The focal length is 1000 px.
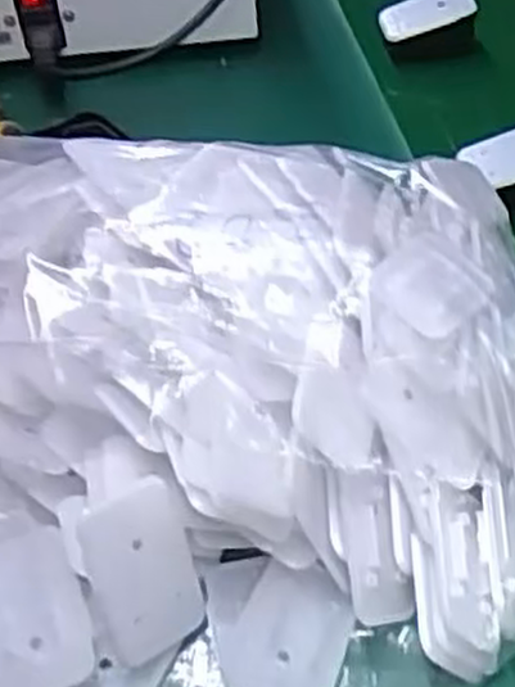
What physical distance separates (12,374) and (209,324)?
0.095 metres

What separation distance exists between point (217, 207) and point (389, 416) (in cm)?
12.8

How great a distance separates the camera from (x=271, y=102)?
0.728 metres

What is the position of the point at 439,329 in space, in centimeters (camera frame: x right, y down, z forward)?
(7.6, -0.6, 40.8)

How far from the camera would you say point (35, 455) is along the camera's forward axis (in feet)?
1.452

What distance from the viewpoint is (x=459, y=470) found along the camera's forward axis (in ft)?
1.343

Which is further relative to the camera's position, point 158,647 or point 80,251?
point 80,251

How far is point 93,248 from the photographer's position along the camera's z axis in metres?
0.449

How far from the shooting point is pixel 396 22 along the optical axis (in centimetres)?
72.1

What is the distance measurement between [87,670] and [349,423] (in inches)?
5.61

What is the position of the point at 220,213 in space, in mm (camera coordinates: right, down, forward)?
(-16, -58, 449)

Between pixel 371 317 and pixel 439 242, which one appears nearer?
pixel 371 317

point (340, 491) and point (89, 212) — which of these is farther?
point (89, 212)

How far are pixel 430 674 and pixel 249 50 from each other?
477mm

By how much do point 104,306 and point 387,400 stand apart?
0.125m

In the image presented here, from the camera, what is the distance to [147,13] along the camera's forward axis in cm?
69.8

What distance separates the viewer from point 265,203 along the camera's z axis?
1.484ft

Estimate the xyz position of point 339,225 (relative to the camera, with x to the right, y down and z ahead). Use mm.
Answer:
(37, -52, 439)

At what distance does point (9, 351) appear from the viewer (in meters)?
0.440

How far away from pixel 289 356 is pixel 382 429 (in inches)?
1.86

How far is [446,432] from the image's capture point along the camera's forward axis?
1.339 ft
